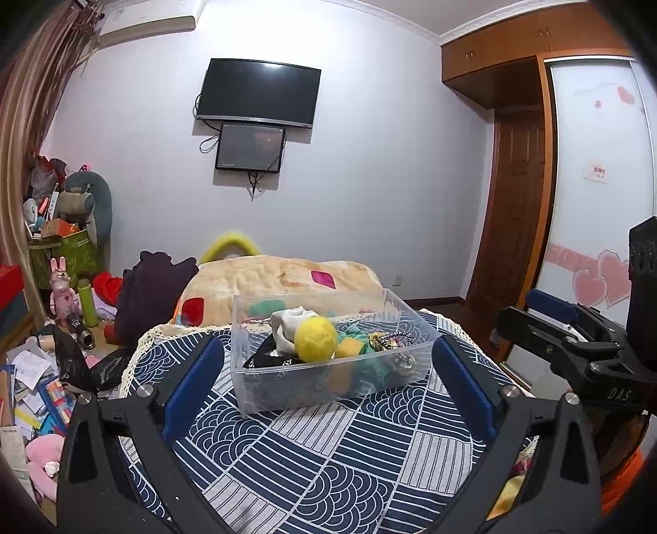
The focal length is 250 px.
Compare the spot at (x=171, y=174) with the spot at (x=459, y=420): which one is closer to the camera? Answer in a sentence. The spot at (x=459, y=420) sits closer.
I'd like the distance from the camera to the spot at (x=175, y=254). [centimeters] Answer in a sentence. It's 143.0 centimeters away.
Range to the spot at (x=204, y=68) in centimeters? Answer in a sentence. I'd estimate 109.0 centimeters.
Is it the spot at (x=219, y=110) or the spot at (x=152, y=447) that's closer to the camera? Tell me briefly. the spot at (x=152, y=447)
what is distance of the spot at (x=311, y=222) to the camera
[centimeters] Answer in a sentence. The depth is 165.9 centimeters.
